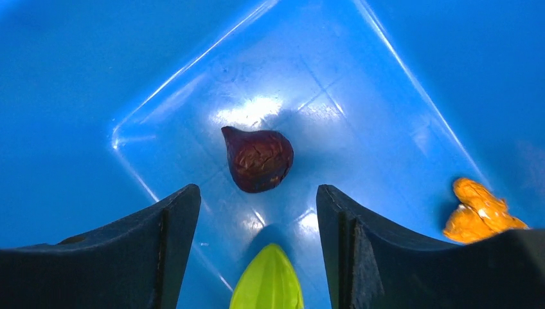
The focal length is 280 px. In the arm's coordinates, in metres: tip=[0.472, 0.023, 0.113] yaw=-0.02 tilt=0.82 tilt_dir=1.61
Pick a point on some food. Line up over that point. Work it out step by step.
Food: at (259, 150)
Spot straight below the gripper: (263, 178)
Error right in the picture ≈ -0.002 m
Error up in the picture ≈ 0.019 m
Picture right, in the arm's axes = (cos(yaw), sin(yaw)) = (cos(-0.02), sin(-0.02)) = (1.000, -0.020)
Picture up, in the arm's axes = (-sin(yaw), cos(yaw)) = (0.020, 1.000)
Move = error right × picture right + error up × picture up = -0.002 × (1.000, -0.020) + 0.019 × (0.020, 1.000) = (-0.002, 0.019) m
Goal = tip + move = (0.472, 0.023) + (-0.002, 0.019) = (0.470, 0.042) m
Length of the move = √((-0.002)² + 0.019²) = 0.019 m
Already lined up (within 0.02 m)? 0.019 < 0.02, so yes
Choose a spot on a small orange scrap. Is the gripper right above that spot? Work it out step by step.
Small orange scrap: at (479, 220)
Spot straight below the gripper: (263, 178)
Error right in the picture ≈ 0.170 m
Error up in the picture ≈ -0.039 m
Picture right, in the arm's axes = (cos(yaw), sin(yaw)) = (cos(-0.02), sin(-0.02)) = (1.000, -0.020)
Picture up, in the arm's axes = (-sin(yaw), cos(yaw)) = (0.020, 1.000)
Move = error right × picture right + error up × picture up = 0.170 × (1.000, -0.020) + (-0.039) × (0.020, 1.000) = (0.169, -0.042) m
Goal = tip + move = (0.472, 0.023) + (0.169, -0.042) = (0.641, -0.019) m
Length of the move = √(0.169² + (-0.042)²) = 0.174 m
Lined up (within 0.02 m)? 0.174 ≥ 0.02, so no
